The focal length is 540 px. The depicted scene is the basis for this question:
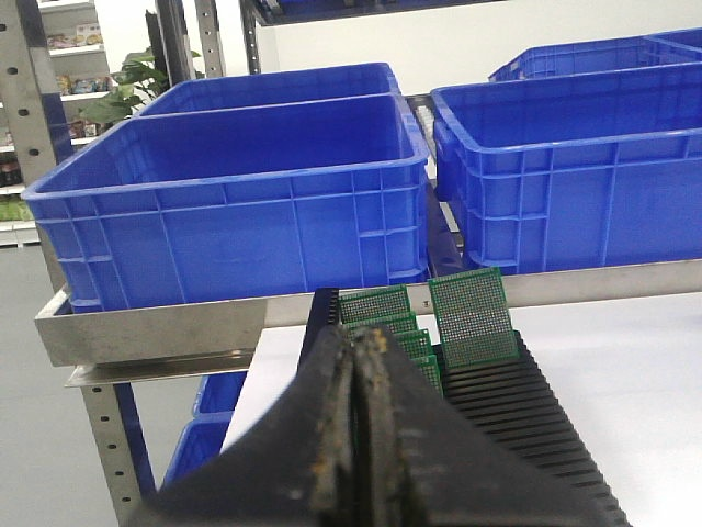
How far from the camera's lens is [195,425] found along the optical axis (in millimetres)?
985

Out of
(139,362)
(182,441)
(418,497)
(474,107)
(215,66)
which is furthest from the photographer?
(215,66)

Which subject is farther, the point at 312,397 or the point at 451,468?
the point at 312,397

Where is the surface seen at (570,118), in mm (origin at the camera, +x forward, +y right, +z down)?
(824, 333, -184)

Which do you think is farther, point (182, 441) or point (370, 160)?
point (182, 441)

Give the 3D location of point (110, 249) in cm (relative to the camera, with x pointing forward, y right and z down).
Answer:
(57.9, -25.9, 1.1)

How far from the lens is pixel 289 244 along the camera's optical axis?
58.2 cm

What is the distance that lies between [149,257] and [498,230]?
0.38 metres

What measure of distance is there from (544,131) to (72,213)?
0.66 metres

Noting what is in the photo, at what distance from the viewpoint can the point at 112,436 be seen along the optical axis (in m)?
0.81

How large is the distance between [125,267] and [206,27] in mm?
1159

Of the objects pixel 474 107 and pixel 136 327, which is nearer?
pixel 136 327

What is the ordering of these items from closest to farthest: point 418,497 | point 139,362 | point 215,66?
point 418,497, point 139,362, point 215,66

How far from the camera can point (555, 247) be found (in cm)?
58.8

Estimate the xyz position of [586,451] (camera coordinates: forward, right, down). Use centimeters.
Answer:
(33.0, 14.3, 12.9)

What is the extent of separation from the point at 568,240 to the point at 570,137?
0.31m

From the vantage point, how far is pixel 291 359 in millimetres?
537

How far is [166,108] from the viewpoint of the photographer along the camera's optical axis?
0.98 meters

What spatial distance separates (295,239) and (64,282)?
352 mm

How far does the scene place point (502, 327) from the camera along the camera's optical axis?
44.0 cm

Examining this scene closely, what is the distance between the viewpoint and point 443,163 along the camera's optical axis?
73.9cm

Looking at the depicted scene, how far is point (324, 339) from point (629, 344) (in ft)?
1.55

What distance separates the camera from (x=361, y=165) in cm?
54.2
